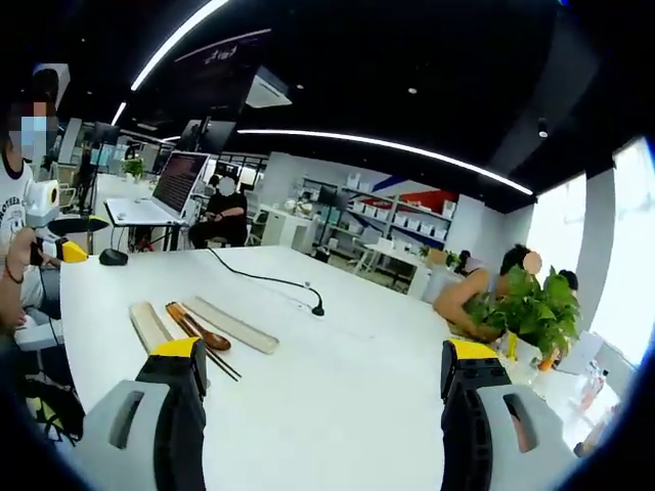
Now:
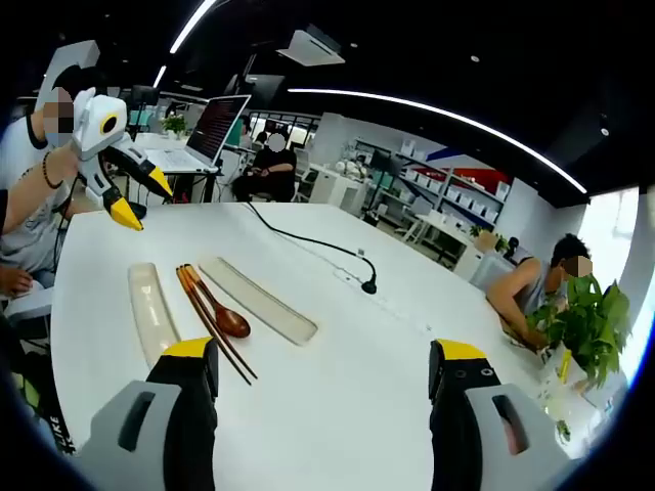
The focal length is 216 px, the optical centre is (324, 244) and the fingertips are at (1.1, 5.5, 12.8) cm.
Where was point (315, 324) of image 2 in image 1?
[277, 339]
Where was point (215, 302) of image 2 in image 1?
[201, 328]
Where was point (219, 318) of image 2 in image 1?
[206, 338]
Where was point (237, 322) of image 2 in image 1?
[220, 340]
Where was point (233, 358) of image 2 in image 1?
[220, 364]
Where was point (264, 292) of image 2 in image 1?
[235, 319]
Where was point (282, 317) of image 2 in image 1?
[252, 335]
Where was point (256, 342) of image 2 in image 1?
[235, 353]
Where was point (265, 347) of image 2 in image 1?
[243, 356]
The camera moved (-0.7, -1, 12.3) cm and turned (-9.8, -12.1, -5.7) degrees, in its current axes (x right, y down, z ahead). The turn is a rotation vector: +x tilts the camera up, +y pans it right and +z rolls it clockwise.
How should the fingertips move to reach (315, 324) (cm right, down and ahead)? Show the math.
Same point in image 1: (277, 339)
Lens distortion: too large to triangulate
Depth by eye ≈ 32.5 cm
Right of the camera ≈ -1.4 cm
Down from the camera ≈ 12.7 cm
From the fingertips = (right, down, depth) - fingertips = (-1.4, 12.7, 32.5) - (1.1, 5.5, 12.8) = (-2.5, 7.2, 19.7) cm
Would the fingertips close on that exact spot? no
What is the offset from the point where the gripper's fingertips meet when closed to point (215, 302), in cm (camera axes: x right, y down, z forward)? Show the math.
Same point in image 1: (201, 328)
Lens distortion: too large to triangulate
Depth by eye ≈ 28.1 cm
Right of the camera ≈ -16.1 cm
Down from the camera ≈ 8.5 cm
From the fingertips = (right, down, depth) - fingertips = (-16.1, 8.5, 28.1) - (1.1, 5.5, 12.8) = (-17.2, 3.0, 15.3) cm
Would the fingertips close on that exact spot? no
